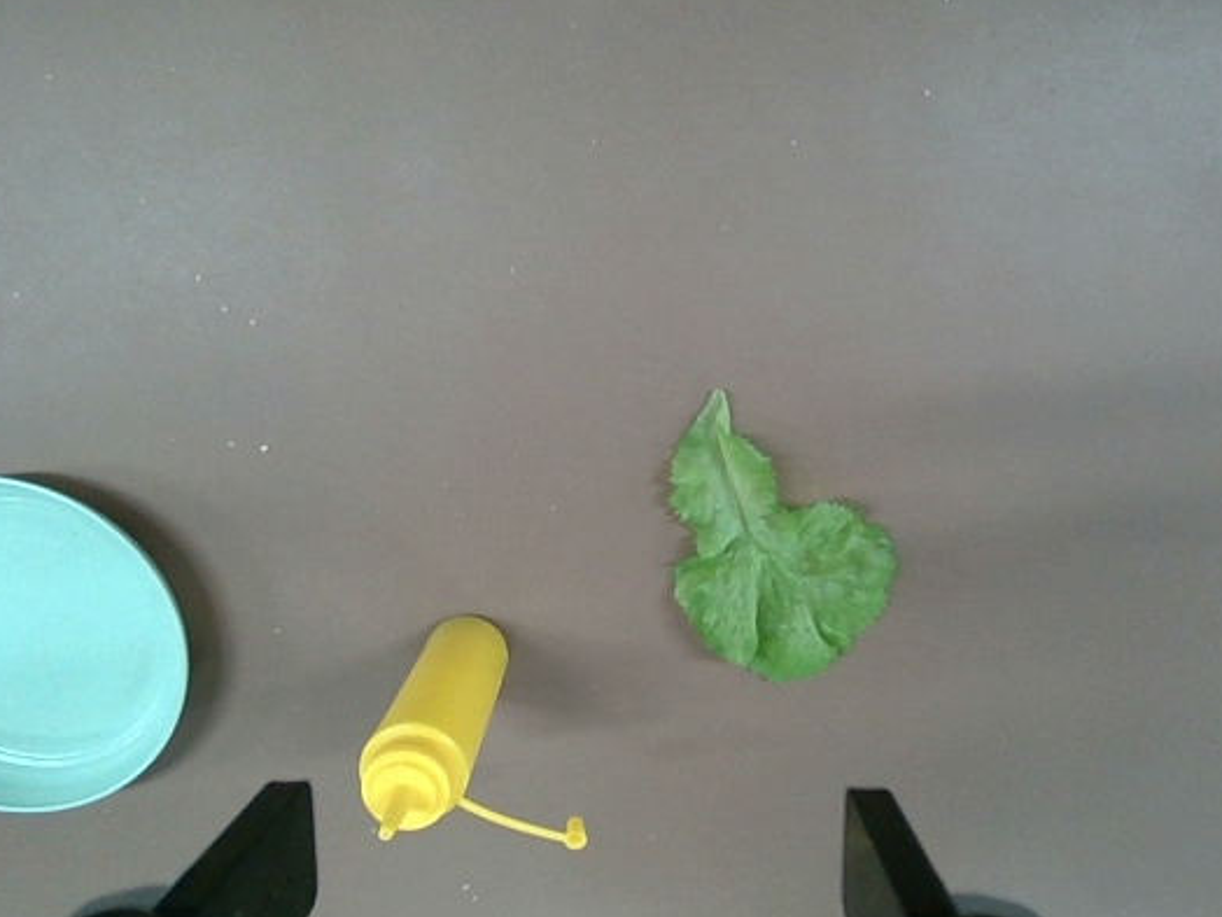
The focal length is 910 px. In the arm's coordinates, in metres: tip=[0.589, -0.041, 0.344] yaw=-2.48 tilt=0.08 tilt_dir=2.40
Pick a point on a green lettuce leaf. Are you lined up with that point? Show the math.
Green lettuce leaf: pixel (784, 582)
Spot straight below the gripper: (613, 467)
Offset right in the image ≈ 0.095 m
Offset up in the image ≈ -0.065 m
Image right, in the arm's axes = (cos(yaw), sin(yaw)) = (cos(-2.48), sin(-2.48)) = (-0.789, -0.614)
Image up, in the arm's axes = (-sin(yaw), cos(yaw)) = (0.614, -0.789)
Move = offset right × image right + offset up × image up = 0.095 × (-0.789, -0.614) + (-0.065) × (0.614, -0.789) = (-0.115, -0.007) m
Target = tip + move = (0.589, -0.041) + (-0.115, -0.007) = (0.474, -0.048) m
Length of the move = √((-0.115)² + (-0.007)²) = 0.115 m
Lined up (within 0.02 m)? 0.115 ≥ 0.02, so no
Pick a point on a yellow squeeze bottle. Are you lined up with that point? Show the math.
Yellow squeeze bottle: pixel (420, 754)
Spot straight below the gripper: (613, 467)
Offset right in the image ≈ -0.081 m
Offset up in the image ≈ -0.098 m
Image right, in the arm's axes = (cos(yaw), sin(yaw)) = (cos(-2.48), sin(-2.48)) = (-0.789, -0.614)
Image up, in the arm's axes = (-sin(yaw), cos(yaw)) = (0.614, -0.789)
Move = offset right × image right + offset up × image up = -0.081 × (-0.789, -0.614) + (-0.098) × (0.614, -0.789) = (0.004, 0.127) m
Target = tip + move = (0.589, -0.041) + (0.004, 0.127) = (0.593, 0.086) m
Length of the move = √(0.004² + 0.127²) = 0.127 m
Lined up (within 0.02 m)? 0.127 ≥ 0.02, so no
